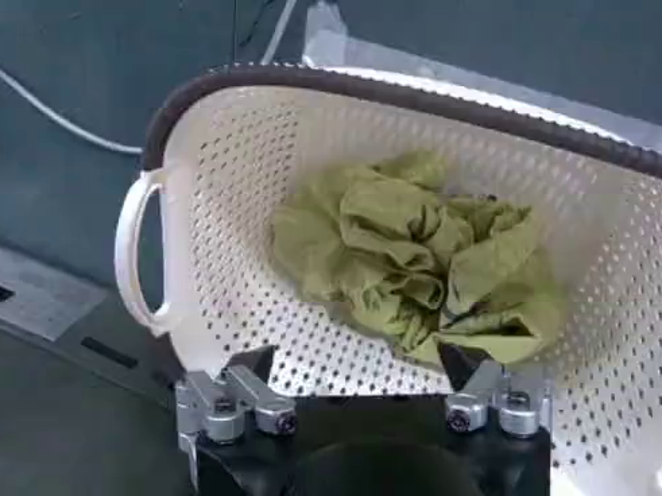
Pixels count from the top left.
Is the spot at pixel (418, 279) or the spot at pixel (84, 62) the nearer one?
That would be the spot at pixel (418, 279).
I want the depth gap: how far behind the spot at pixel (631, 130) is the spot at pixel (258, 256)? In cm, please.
About 8.4 centimetres.
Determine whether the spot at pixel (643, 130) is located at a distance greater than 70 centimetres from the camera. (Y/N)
N
